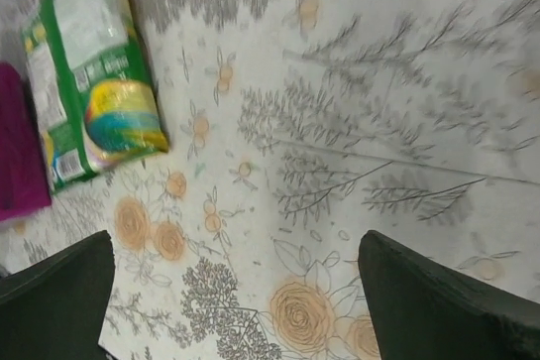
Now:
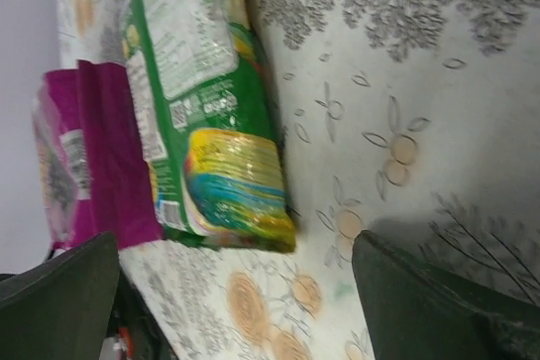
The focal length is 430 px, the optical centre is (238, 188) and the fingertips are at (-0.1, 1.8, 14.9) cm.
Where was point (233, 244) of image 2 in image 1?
[124, 162]
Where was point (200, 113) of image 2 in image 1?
[101, 72]
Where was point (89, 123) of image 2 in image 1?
out of view
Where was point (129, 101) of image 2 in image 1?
[22, 91]
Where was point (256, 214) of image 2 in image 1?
[141, 131]
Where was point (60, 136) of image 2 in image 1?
out of view
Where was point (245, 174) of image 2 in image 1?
[134, 106]
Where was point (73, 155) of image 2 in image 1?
out of view
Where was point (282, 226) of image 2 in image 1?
[159, 138]
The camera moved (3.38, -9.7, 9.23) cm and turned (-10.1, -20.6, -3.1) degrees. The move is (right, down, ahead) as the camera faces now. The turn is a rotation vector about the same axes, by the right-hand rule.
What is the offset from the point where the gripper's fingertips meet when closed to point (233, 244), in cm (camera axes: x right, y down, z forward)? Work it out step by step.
Match in image 1: (124, 162)
Lens distortion: small
With the camera's turn undone = (124, 162) rotated by (10.1, 20.6, 3.1) degrees = (284, 83)
Shift in y = 83 - 244 = -161 px
Pixels from centre = 83 - 188 = -105 px
Depth = (focal length · move down - pixels from centre · move ahead) / shift = (430 · (-9.7) - (-105) · 9.23) / (-161) = (-4171 - (-969.15)) / (-161) = -3201.85 / (-161) = 19.9 cm
Right of the camera = (x - centre x) · depth / focal length = (233 - 238) · 19.9 / 430 = -0.2 cm
Down from the camera = (y - centre y) · depth / focal length = (244 - 188) · 19.9 / 430 = 2.6 cm
Offset = (right, down, depth) - fingertips = (-0.2, 2.6, 19.9) - (-0.1, 1.8, 14.9) = (-0.1, 0.8, 5.0) cm
Between the fingers? no
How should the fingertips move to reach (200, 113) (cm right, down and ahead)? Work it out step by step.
Match in image 1: (101, 72)
Lens distortion: small
With the camera's turn undone = (101, 72) rotated by (10.1, 20.6, 3.1) degrees = (265, -11)
Shift in y = -11 - 113 = -124 px
Pixels from centre = -11 - 188 = -199 px
Depth = (focal length · move down - pixels from centre · move ahead) / shift = (430 · (-9.7) - (-199) · 9.23) / (-124) = (-4171 - (-1836.77)) / (-124) = -2334.23 / (-124) = 18.8 cm
Right of the camera = (x - centre x) · depth / focal length = (200 - 238) · 18.8 / 430 = -1.7 cm
Down from the camera = (y - centre y) · depth / focal length = (113 - 188) · 18.8 / 430 = -3.3 cm
Offset = (right, down, depth) - fingertips = (-1.7, -3.3, 18.8) - (-0.1, 1.8, 14.9) = (-1.6, -5.1, 3.9) cm
Between the fingers? no
